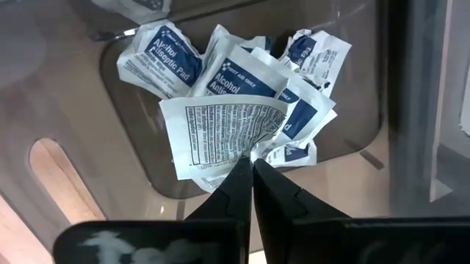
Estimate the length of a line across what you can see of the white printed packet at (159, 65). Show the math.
Real size ≈ 3.7 cm
Edge pixels: (144, 87), (181, 35)
Size in the image = √((181 - 144)² + (87 - 35)²) = 64 px
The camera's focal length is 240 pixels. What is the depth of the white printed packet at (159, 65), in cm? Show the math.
Depth = focal length · real size / size in the image = 240 · 3.7 / 64 = 13.9 cm
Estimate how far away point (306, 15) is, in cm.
14.0
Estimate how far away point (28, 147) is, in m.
0.15
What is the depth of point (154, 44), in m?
0.13
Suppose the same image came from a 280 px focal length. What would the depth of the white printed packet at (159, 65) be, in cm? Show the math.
Depth = focal length · real size / size in the image = 280 · 3.7 / 64 = 16.2 cm
